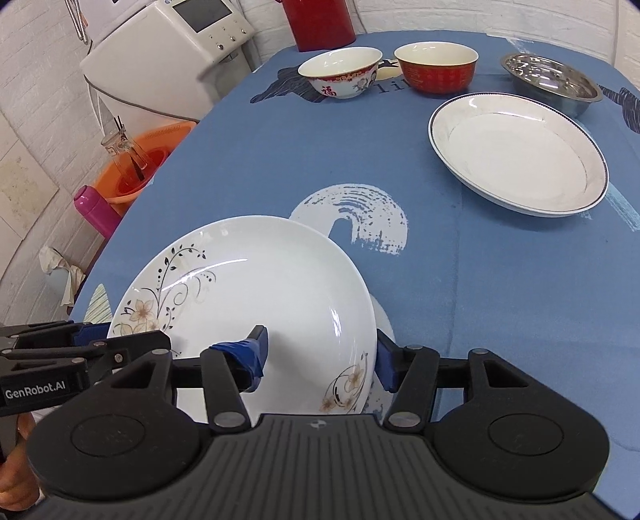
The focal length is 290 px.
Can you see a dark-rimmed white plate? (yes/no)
Yes.
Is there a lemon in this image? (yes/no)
No.
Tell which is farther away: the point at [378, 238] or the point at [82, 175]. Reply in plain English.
The point at [82, 175].
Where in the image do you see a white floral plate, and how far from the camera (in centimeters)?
[260, 288], 18 centimetres
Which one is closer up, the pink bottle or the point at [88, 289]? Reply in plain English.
It looks like the point at [88, 289] is nearer.
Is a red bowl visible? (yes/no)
Yes.
